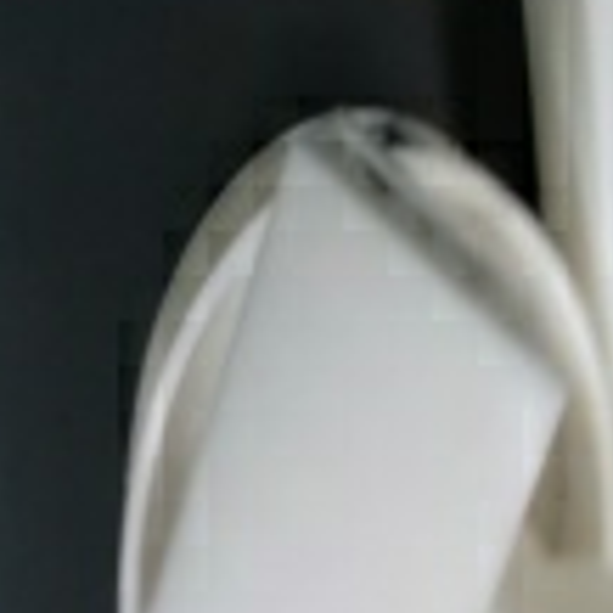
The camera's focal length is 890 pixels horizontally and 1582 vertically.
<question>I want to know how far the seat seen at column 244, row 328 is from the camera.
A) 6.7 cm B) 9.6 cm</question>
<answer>B) 9.6 cm</answer>
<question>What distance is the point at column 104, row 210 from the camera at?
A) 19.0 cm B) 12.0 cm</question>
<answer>A) 19.0 cm</answer>
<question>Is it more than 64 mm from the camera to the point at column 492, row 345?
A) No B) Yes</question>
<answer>B) Yes</answer>
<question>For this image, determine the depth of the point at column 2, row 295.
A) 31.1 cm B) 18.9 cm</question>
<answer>B) 18.9 cm</answer>
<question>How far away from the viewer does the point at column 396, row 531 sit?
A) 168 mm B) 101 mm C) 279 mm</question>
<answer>B) 101 mm</answer>
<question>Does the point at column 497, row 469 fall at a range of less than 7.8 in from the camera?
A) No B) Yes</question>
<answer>B) Yes</answer>
